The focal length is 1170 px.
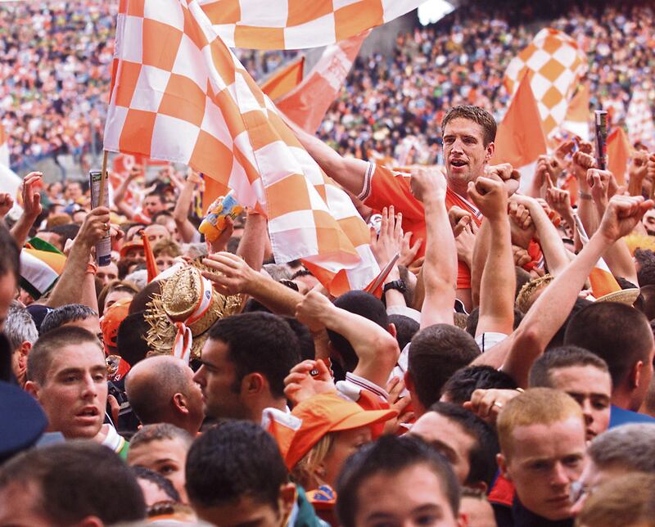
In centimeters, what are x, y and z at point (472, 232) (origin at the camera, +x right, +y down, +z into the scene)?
(81, -17, 657)

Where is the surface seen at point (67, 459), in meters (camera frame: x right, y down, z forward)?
(-0.59, 0.44, 2.65)

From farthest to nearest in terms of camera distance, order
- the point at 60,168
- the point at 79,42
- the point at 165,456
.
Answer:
the point at 79,42 → the point at 60,168 → the point at 165,456

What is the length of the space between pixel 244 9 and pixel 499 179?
2.32 meters

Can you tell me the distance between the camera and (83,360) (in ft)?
15.3

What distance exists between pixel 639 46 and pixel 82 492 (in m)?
34.2

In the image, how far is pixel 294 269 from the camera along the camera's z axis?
26.5 feet

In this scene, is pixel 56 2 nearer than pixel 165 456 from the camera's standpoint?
No

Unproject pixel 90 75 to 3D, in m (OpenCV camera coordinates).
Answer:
(-7.53, -5.97, 37.28)

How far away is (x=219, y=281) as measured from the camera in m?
4.75

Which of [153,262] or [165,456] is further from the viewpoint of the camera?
[153,262]

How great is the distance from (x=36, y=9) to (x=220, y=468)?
40.6m

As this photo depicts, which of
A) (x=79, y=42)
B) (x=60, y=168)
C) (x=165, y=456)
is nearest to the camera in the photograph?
(x=165, y=456)

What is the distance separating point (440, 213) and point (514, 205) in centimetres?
56

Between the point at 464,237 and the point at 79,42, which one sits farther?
the point at 79,42

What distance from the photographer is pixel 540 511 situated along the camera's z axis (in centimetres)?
340

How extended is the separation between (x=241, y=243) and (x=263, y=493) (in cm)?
350

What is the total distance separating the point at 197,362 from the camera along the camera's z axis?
18.2 ft

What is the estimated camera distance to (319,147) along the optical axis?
21.8 ft

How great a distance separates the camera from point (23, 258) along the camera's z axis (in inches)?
274

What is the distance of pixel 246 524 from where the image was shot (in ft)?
10.2

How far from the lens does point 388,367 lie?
448 centimetres

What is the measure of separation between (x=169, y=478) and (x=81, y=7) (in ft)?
130
